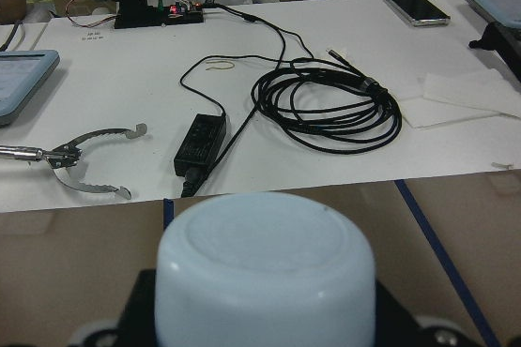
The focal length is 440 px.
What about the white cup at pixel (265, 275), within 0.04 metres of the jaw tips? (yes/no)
No

